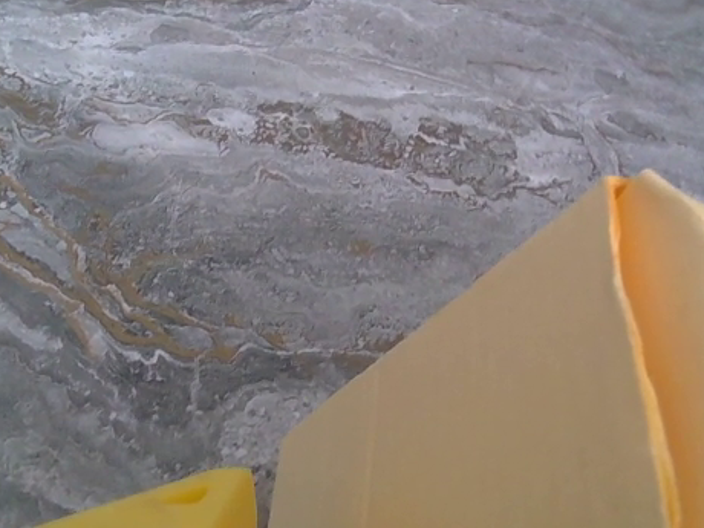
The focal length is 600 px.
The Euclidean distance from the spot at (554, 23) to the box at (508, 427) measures 362 millimetres.
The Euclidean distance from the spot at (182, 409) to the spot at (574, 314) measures 114 millimetres.
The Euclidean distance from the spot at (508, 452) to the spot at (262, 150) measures 169 millimetres.
